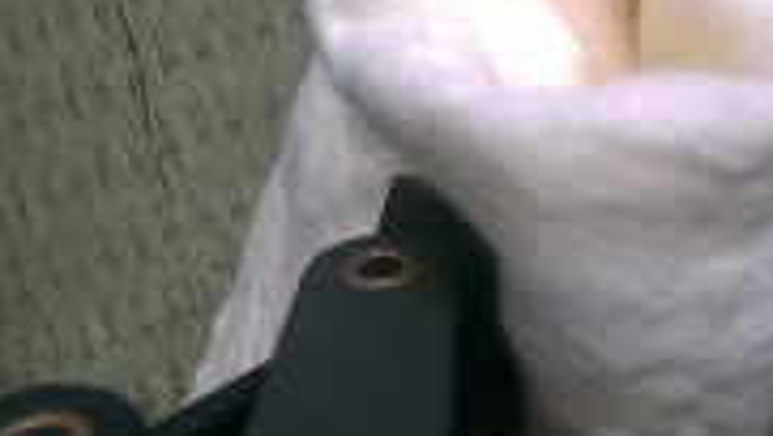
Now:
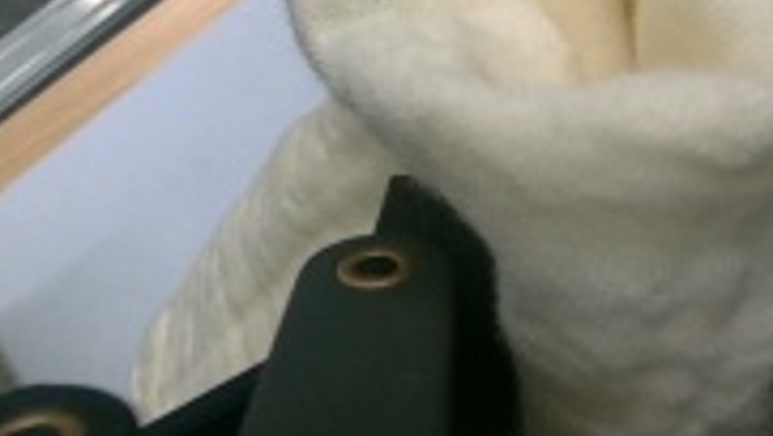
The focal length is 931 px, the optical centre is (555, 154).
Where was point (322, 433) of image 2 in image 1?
on the gripper
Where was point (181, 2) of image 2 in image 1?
out of view
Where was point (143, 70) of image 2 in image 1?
out of view
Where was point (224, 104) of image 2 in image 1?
out of view
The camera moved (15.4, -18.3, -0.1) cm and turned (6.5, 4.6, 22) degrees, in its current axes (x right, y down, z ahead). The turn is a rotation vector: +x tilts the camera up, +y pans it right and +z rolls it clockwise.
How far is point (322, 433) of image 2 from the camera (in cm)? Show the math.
Same point in image 1: it moves with the camera, so can't triangulate
Depth by eye: about 6.0 cm
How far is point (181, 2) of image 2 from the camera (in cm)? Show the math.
Same point in image 1: out of view, so can't triangulate
Depth by eye: about 42.9 cm
